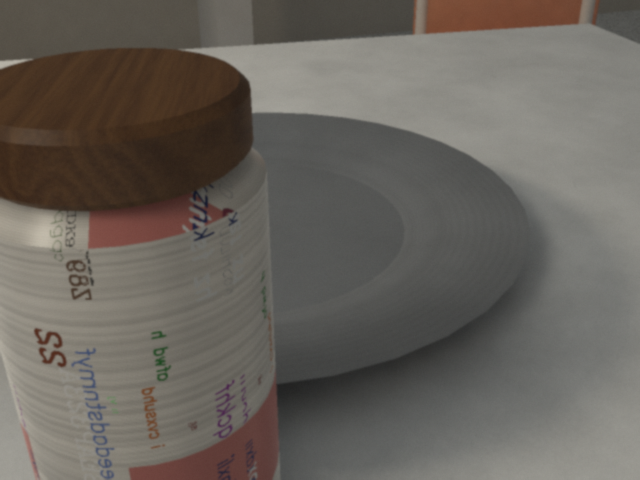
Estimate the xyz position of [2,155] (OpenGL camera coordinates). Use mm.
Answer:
(-53, 14, -123)

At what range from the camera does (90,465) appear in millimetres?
152

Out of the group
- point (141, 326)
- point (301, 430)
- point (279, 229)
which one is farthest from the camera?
point (279, 229)

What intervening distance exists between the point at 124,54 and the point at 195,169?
1.84 inches

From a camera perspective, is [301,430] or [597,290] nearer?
[301,430]

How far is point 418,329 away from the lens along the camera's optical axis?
249 millimetres

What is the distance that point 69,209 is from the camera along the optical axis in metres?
0.127

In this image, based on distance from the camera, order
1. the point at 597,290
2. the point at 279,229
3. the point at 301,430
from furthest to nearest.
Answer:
the point at 279,229, the point at 597,290, the point at 301,430

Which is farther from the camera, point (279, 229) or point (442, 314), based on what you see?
point (279, 229)

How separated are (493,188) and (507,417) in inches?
5.61

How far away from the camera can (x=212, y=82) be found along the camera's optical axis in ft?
0.468

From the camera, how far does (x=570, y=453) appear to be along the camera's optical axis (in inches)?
8.58

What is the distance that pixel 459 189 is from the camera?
0.351 metres

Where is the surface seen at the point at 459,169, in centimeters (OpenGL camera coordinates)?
(7.0, 3.6, -36.8)

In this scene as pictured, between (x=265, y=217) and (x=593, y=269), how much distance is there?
202mm

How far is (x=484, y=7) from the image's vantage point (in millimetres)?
1704

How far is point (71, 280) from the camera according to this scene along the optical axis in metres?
0.129

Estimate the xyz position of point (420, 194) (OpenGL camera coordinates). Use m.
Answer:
(0.049, 0.022, -0.354)

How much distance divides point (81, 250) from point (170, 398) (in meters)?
0.037

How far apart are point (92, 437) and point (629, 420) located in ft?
0.545

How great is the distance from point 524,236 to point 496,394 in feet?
0.284

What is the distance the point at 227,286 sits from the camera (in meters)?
0.143

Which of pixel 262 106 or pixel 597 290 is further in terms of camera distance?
pixel 262 106
